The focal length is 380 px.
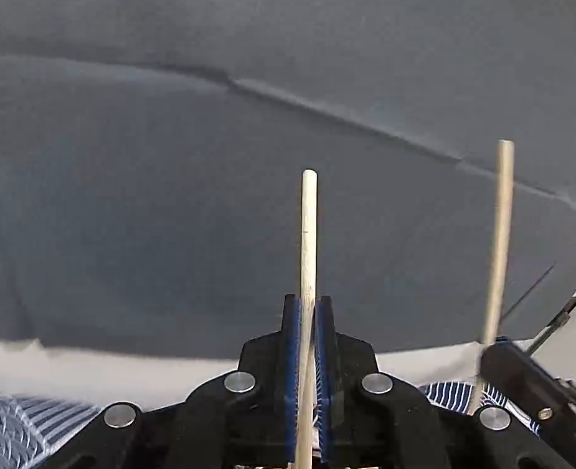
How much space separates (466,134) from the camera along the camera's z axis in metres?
0.29

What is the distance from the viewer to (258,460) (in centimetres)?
7.0

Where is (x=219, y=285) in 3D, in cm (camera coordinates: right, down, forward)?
(-6.2, 4.6, 34.0)

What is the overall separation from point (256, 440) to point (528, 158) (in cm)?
38.9

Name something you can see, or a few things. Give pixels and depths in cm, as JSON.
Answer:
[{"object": "pale wooden chopstick", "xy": [308, 256], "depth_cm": 13.3}, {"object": "grey backdrop", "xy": [181, 88], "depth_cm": 21.5}]

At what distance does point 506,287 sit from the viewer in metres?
0.51

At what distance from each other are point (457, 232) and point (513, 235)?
0.11 m

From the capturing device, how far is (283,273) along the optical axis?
35.1 cm

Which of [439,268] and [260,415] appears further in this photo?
[439,268]

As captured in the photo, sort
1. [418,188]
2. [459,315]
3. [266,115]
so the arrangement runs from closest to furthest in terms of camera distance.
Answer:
1. [266,115]
2. [418,188]
3. [459,315]

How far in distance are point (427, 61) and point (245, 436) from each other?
26.1 cm

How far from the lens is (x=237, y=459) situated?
0.07 metres

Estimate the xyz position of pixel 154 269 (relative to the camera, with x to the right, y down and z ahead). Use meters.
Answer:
(-0.113, 0.030, 0.308)

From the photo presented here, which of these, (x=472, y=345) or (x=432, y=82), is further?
(x=472, y=345)

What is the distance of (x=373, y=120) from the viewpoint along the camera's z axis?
265 millimetres

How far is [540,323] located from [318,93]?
756 mm

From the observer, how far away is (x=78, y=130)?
21.4 cm

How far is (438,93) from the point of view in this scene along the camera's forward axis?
262 millimetres
